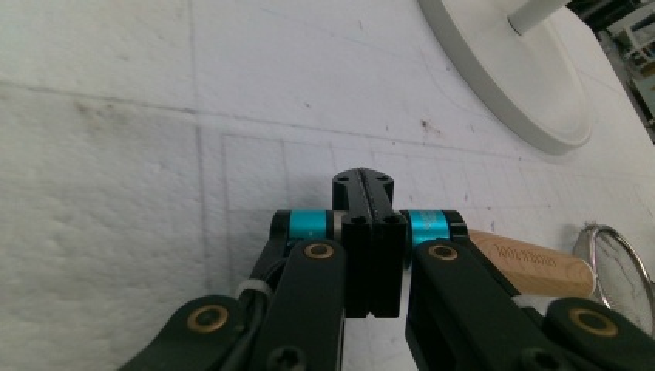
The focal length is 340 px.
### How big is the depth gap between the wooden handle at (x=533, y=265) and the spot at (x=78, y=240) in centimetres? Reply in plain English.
How much farther the wooden handle at (x=533, y=265) is than the spot at (x=78, y=240) from the camera: 4.2 centimetres.

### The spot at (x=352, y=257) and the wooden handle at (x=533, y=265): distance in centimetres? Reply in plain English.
The wooden handle at (x=533, y=265) lies at a distance from the spot at (x=352, y=257) of about 7.7 centimetres.

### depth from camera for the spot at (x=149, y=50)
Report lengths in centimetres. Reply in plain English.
The distance from the camera to the spot at (x=149, y=50) is 9.6 centimetres.

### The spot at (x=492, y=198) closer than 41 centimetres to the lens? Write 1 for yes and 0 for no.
1

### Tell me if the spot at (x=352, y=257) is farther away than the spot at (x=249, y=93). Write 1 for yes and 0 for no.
0

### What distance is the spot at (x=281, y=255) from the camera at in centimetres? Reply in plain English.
The camera depth at the spot at (x=281, y=255) is 7.3 centimetres.

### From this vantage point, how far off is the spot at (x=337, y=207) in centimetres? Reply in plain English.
The distance between the camera and the spot at (x=337, y=207) comes out to 9.4 centimetres.

